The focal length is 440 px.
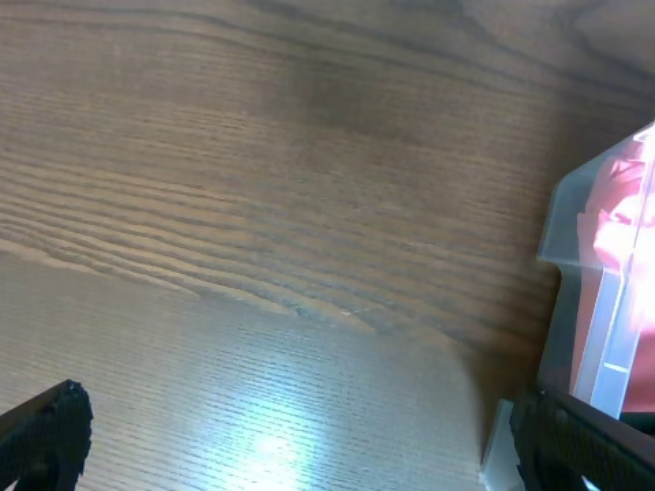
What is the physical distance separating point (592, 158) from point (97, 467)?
44.0 cm

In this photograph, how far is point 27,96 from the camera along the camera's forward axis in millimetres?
344

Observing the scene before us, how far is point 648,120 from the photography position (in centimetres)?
33.6

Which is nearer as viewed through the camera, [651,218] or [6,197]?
[651,218]

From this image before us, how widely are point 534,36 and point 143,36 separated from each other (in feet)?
0.986

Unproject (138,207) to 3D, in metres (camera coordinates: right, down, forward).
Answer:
(-0.150, -0.030, 0.339)

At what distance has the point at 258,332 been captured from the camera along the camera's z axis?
1.093 ft

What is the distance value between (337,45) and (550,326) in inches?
10.26

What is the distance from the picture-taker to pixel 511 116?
0.337 metres

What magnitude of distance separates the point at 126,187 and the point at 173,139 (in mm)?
54

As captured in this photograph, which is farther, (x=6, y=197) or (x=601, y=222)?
(x=6, y=197)

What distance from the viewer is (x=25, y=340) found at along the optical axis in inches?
13.20

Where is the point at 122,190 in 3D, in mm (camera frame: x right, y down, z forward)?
(-164, -44, 339)

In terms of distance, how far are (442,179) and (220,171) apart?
16.8cm

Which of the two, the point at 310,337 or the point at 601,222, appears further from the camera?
the point at 310,337

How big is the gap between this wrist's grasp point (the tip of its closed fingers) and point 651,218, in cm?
19.6

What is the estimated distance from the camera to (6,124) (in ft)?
1.125

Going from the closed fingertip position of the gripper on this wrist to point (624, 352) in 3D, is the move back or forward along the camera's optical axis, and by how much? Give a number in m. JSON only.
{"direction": "forward", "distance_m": 0.103}

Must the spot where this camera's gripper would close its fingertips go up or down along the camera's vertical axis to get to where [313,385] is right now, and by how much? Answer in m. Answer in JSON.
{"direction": "down", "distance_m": 0.070}

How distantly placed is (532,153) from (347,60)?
0.504 feet

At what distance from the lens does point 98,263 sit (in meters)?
0.337

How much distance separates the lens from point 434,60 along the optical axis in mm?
340

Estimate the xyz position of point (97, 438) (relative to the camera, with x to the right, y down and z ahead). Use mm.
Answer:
(-181, 152, 331)

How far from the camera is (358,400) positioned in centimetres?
33.0

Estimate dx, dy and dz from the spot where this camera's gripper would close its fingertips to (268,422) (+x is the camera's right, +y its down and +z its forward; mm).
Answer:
(-36, 99, 235)
